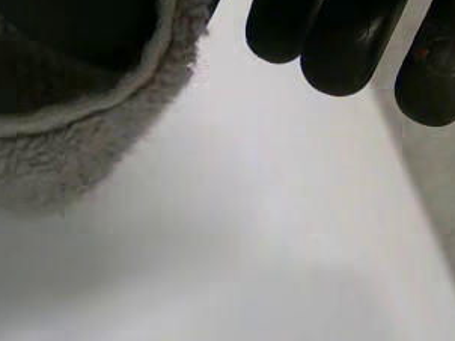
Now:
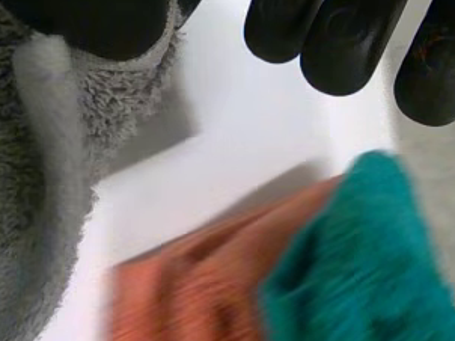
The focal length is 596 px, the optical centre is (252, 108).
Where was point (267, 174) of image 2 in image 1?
out of view
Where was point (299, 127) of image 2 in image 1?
out of view
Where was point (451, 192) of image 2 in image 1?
out of view
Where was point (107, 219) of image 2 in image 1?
out of view
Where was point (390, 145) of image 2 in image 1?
out of view
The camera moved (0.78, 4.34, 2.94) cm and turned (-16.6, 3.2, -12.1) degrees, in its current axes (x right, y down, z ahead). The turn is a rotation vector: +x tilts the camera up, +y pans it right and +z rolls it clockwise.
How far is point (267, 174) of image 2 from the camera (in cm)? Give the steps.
Match in image 1: out of view, so can't triangulate
Depth ≈ 33.6 cm
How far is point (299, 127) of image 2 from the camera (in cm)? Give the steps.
Match in image 1: out of view, so can't triangulate
Depth ≈ 38.0 cm
